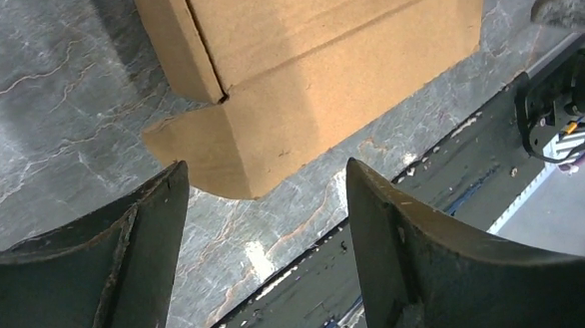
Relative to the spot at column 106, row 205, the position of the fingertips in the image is higher.
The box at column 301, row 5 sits 2.7 in from the gripper's fingertips.
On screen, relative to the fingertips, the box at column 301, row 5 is higher.
